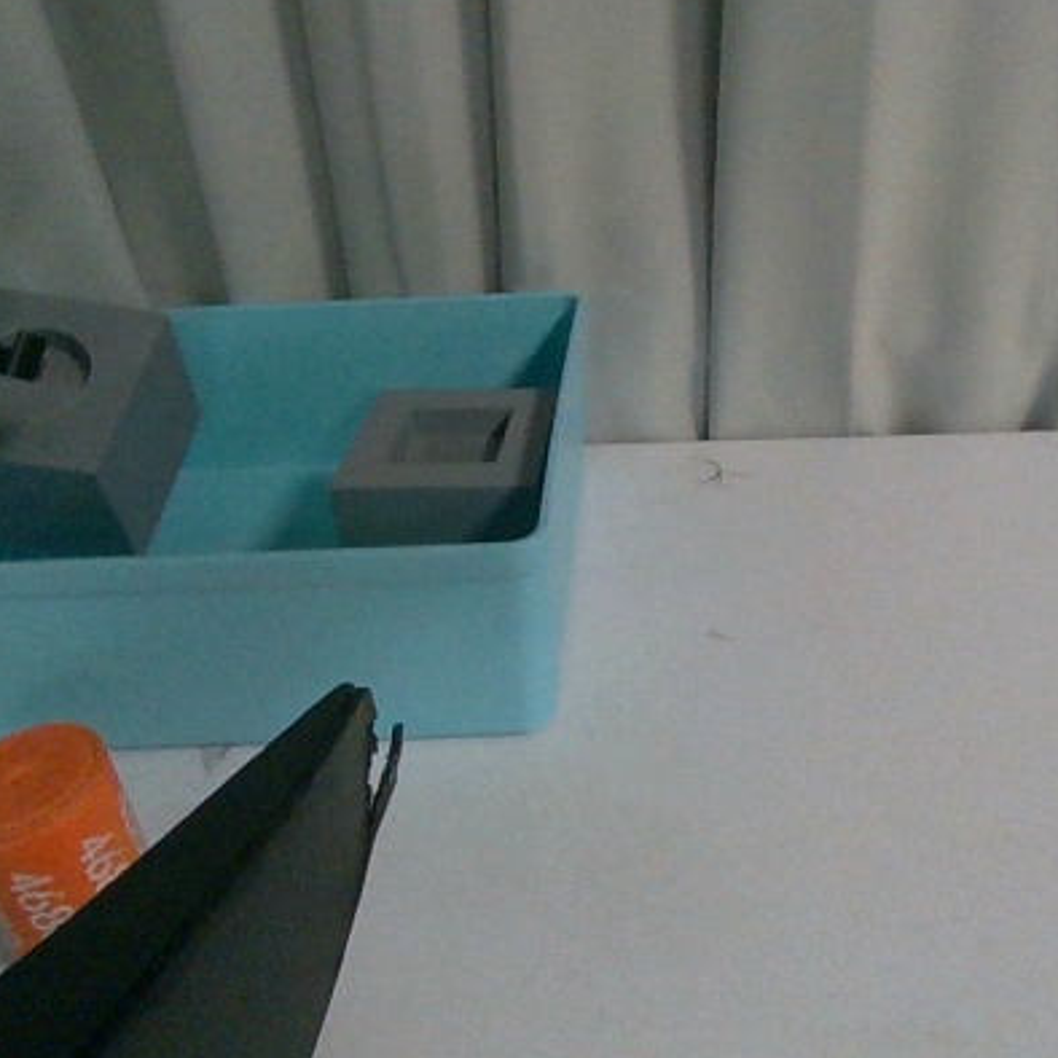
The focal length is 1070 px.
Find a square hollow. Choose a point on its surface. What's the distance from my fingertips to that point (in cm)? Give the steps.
Where the fingertips would meet: pixel (762, 693), depth ≈ 10.0 cm
Square hollow: pixel (447, 465), depth ≈ 46.5 cm
Forward = object depth - fingertip depth = 46.5 - 10.0 = 36.5 cm
Right of the fingertips ≈ -10.8 cm
Down from the fingertips ≈ -1.7 cm
Distance = √(forward² + right² + down²) = √(36.5² + (-10.8)² + (-1.7)²) = 38.1 cm
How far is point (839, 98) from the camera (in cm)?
52.5
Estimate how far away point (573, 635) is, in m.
0.500
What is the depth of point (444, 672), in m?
0.419
